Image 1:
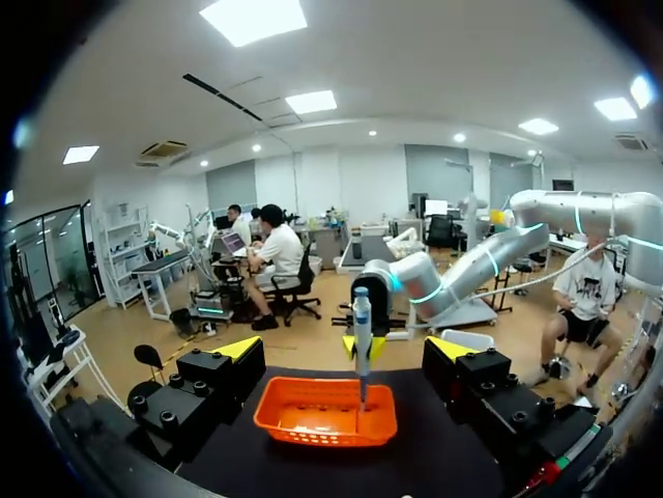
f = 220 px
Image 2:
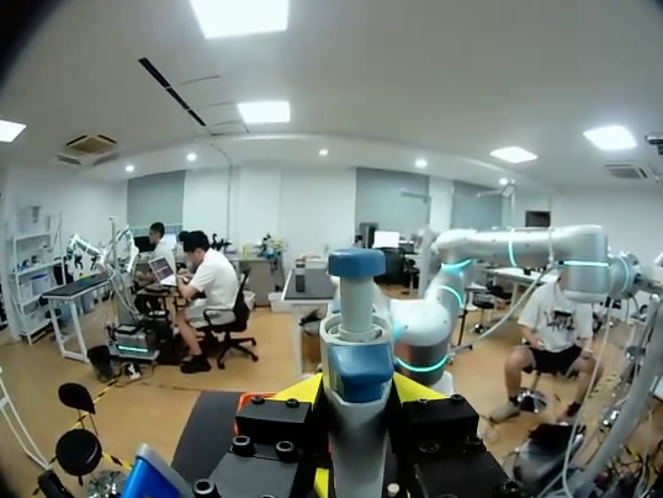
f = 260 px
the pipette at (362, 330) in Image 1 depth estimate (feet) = 1.0
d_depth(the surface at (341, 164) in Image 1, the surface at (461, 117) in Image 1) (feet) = 6.7
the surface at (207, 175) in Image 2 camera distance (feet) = 16.4
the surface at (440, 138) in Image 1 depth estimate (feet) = 12.5
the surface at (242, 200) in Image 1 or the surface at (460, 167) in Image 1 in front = surface at (460, 167) in Image 1
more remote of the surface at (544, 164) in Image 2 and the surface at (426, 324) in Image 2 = surface at (544, 164) in Image 2
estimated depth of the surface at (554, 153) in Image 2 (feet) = 8.9
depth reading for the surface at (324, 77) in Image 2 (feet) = 6.7
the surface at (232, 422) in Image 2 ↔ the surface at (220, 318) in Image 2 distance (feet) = 5.5
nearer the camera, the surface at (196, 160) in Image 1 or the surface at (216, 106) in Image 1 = surface at (216, 106) in Image 1
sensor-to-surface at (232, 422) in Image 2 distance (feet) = 1.8
